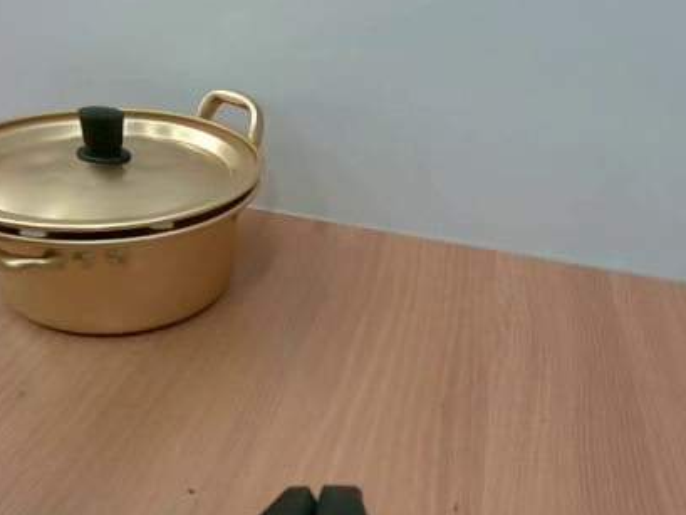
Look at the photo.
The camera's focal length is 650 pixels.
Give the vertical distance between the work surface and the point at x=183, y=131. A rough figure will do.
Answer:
74 millimetres.
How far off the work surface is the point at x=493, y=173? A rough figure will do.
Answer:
56 millimetres.
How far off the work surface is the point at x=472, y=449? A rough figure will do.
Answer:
0 millimetres.
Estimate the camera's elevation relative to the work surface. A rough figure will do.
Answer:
219 millimetres.
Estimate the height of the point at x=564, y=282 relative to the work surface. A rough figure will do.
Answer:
0 millimetres.
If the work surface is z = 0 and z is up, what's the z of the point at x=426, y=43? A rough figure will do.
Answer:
133 millimetres.
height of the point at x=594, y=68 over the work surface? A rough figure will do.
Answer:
134 millimetres.
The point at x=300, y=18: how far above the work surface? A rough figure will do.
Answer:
137 millimetres.
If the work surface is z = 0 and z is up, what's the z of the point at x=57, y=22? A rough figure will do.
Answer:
111 millimetres.
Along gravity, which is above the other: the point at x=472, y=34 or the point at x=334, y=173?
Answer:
The point at x=472, y=34.
